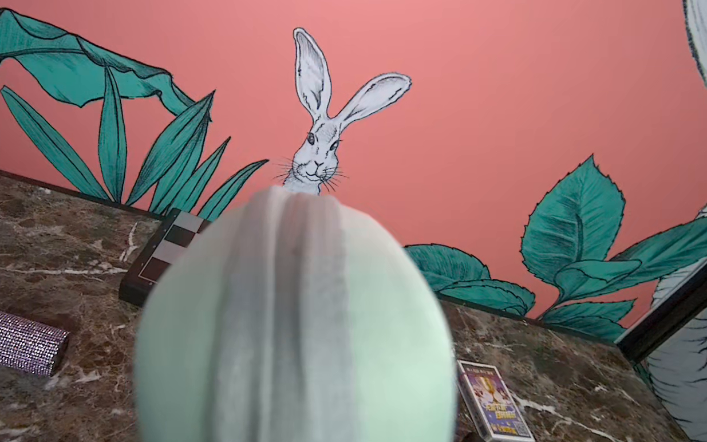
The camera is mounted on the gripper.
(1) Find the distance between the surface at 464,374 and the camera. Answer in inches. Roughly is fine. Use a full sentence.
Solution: The camera sees the surface at 464,374 at a depth of 21 in.
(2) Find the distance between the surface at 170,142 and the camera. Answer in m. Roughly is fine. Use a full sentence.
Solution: The surface at 170,142 has a depth from the camera of 0.50 m.
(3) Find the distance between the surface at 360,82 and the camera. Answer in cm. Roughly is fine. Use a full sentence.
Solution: The surface at 360,82 has a depth from the camera of 50 cm.
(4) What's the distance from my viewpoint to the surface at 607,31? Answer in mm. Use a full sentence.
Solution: The range from the camera to the surface at 607,31 is 530 mm.
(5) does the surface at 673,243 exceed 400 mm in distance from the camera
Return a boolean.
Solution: True
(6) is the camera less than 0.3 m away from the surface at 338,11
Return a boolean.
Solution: False
